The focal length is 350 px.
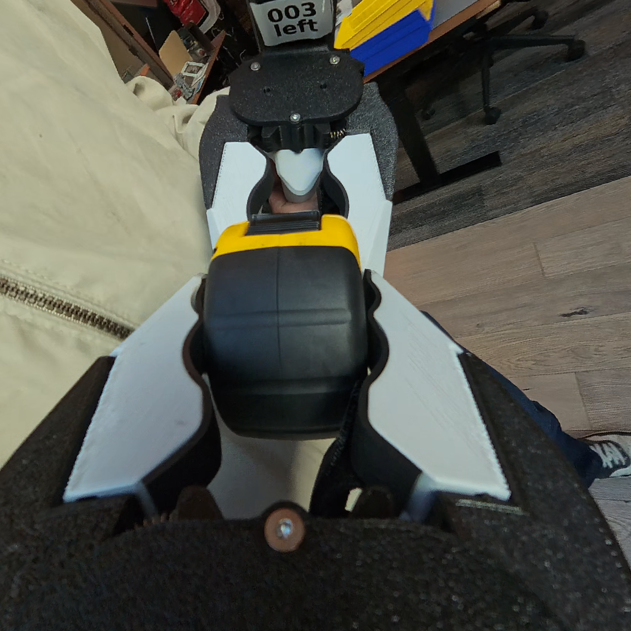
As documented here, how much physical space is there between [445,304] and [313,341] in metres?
1.406

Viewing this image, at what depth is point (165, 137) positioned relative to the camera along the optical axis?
248 mm

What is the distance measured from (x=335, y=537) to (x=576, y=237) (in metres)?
1.534

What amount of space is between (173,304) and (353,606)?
0.292ft

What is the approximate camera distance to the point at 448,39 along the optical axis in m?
1.303

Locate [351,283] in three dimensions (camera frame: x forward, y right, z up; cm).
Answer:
(9.9, 1.0, 0.9)

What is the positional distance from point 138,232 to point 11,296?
75 mm

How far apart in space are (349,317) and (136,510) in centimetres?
6.4

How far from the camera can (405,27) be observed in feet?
3.426

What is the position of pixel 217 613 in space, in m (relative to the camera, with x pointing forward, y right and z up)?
(0.044, -0.012, -0.037)

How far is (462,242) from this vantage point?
149.8cm

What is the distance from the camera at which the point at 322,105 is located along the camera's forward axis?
0.177 m

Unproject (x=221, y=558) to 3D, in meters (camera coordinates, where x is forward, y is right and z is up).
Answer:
(0.048, -0.013, -0.034)

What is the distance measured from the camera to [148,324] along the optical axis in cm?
9.7

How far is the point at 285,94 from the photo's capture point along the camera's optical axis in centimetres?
17.8

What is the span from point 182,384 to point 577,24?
247.1cm

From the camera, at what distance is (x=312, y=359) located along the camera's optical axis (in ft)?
0.311

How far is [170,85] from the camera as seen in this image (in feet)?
14.463
